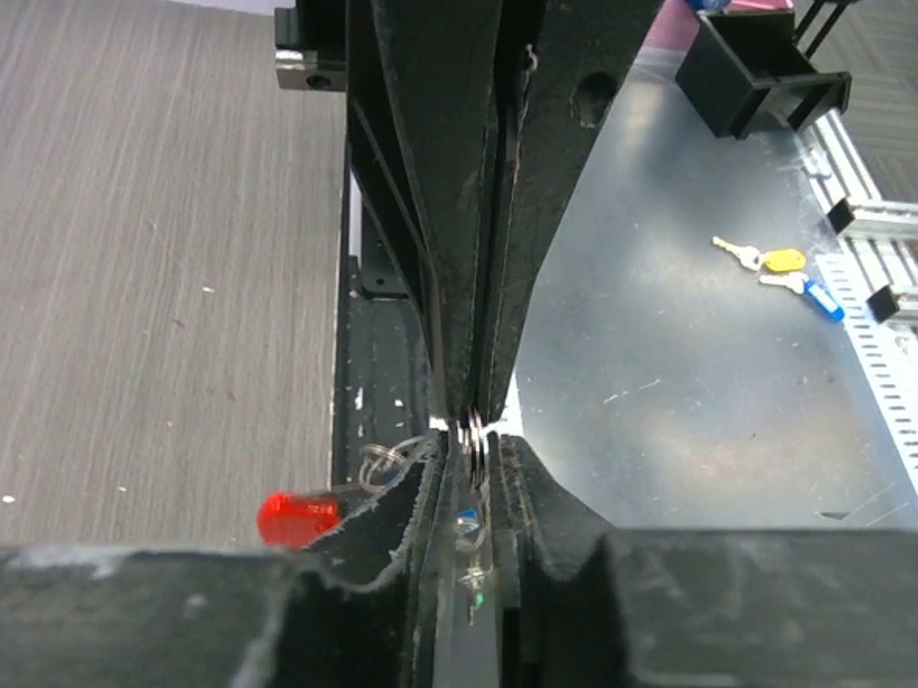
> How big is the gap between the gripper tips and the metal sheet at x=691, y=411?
0.383 metres from the fingertips.
